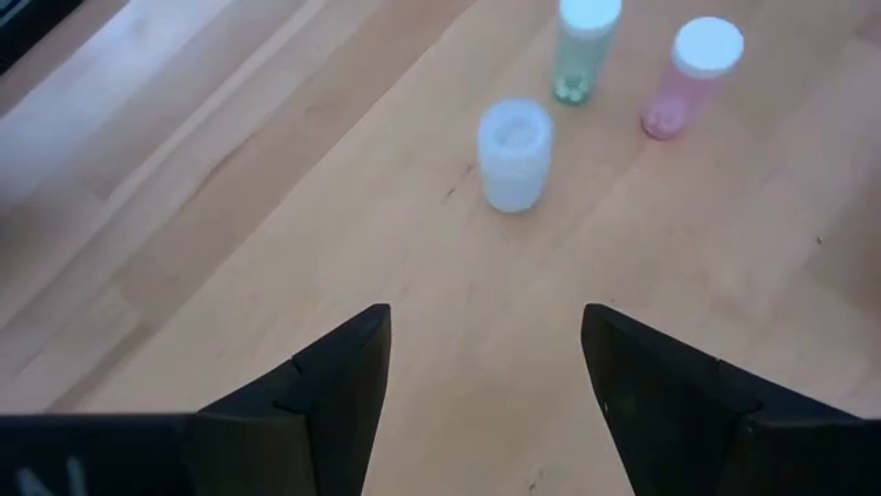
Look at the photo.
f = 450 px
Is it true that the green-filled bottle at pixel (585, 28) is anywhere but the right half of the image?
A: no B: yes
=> A
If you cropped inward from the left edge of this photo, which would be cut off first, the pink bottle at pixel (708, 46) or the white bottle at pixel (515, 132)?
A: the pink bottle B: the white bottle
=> B
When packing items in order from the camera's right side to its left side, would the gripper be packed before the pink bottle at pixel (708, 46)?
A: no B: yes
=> A
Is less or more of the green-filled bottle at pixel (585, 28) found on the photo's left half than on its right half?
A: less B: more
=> A
